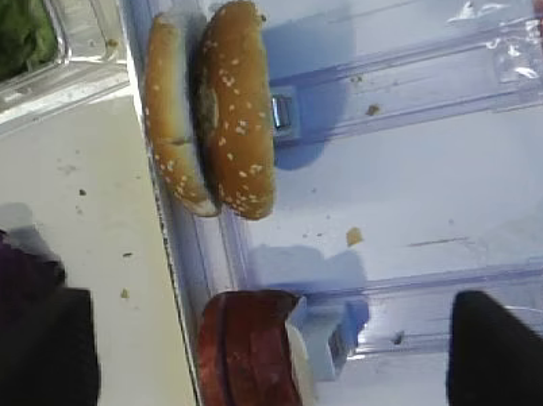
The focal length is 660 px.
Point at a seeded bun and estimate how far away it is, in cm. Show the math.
Pixel: (235, 124)
Edge pixels: (225, 4), (244, 216)
Span in the image = sqrt((244 - 225)^2 + (216 - 4)^2) = 213 px
True span: about 8.6 cm
Distance from the camera = focal length * true span / span in the image = 660 * 8.6 / 213 = 26.6 cm
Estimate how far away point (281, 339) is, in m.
0.283
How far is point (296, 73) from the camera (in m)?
0.324
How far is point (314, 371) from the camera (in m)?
0.285
